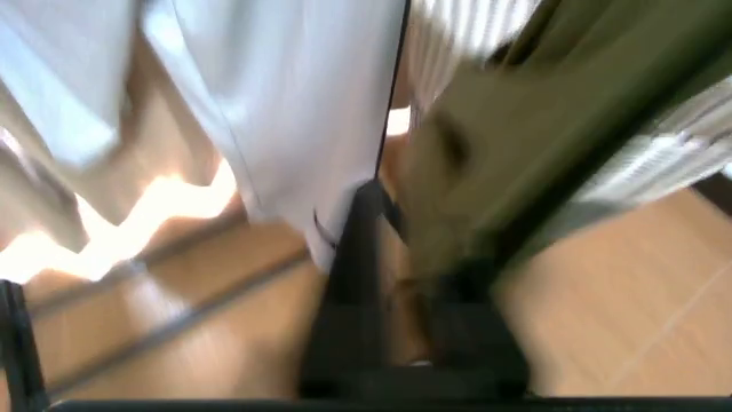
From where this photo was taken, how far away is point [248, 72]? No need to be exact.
The z-distance from the camera to point [248, 72] is 358 millimetres.
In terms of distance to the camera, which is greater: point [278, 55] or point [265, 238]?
Checking point [278, 55] against point [265, 238], the farther from the camera turns out to be point [265, 238].
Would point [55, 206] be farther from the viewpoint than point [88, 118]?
Yes.
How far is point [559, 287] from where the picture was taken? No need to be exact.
From the look of it, point [559, 287] is 814 millimetres from the camera.
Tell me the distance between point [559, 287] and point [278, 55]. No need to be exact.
distance from point [559, 287] to point [278, 55] is roughly 769 millimetres
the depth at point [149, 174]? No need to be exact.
The z-distance from the camera to point [149, 174] is 749 millimetres.
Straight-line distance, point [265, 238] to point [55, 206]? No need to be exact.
Straight-line distance, point [265, 238] to point [55, 206]: 371 millimetres.
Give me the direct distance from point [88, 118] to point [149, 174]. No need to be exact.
The straight-line distance between point [88, 118] and point [149, 174] is 254 millimetres.
